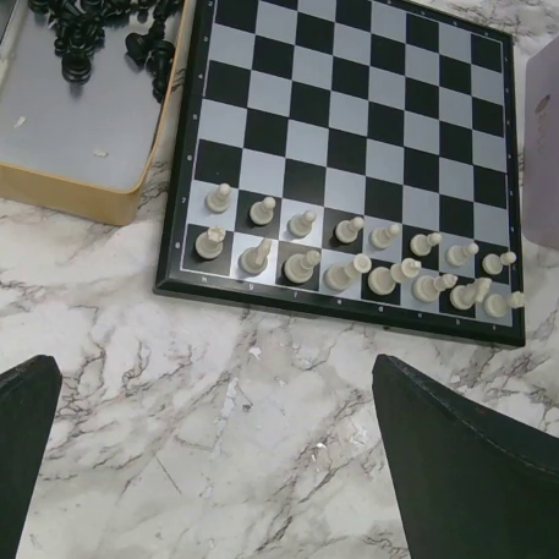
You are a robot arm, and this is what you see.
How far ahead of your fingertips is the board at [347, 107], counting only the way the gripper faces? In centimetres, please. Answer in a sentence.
The fingertips would come level with the board at [347, 107] after a forward move of 29.0 cm.

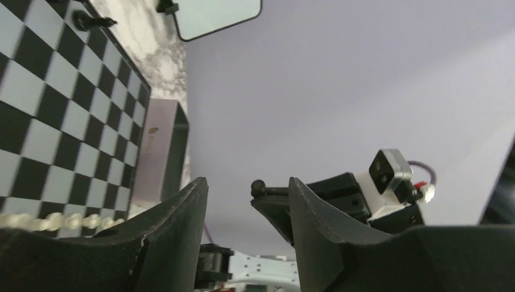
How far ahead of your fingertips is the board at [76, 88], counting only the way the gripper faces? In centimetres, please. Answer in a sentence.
The fingertips would come level with the board at [76, 88] after a forward move of 13.2 cm.

